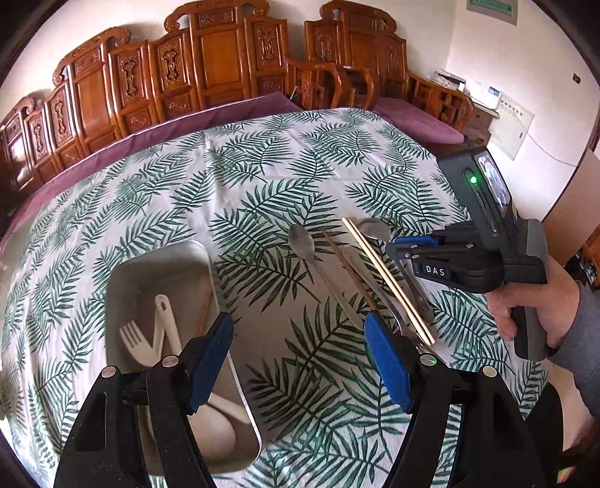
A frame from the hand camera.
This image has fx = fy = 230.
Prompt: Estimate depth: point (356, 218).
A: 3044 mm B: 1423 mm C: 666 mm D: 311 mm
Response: D

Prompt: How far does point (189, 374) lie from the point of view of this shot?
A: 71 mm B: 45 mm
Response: A

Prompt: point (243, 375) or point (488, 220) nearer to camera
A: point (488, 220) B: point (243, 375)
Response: A

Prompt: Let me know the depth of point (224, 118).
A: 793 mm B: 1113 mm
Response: A

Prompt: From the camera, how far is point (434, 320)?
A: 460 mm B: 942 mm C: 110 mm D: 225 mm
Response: D

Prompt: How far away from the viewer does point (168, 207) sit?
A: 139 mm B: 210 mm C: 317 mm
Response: C

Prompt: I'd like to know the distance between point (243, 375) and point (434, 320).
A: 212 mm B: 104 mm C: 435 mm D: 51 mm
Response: A

